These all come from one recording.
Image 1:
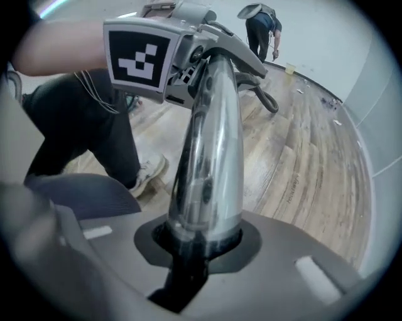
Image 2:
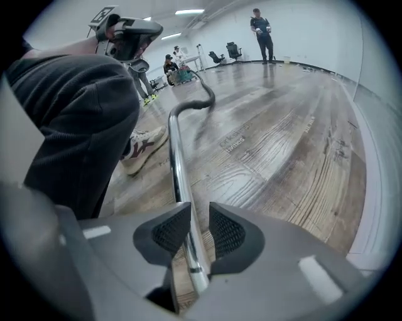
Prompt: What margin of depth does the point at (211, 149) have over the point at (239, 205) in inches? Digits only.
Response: 5

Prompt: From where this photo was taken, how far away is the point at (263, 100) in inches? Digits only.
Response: 17

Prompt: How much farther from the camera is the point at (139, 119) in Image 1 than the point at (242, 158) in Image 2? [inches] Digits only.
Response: 21

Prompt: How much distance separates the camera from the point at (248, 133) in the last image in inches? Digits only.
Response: 12

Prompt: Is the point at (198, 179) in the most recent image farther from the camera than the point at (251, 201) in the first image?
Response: no

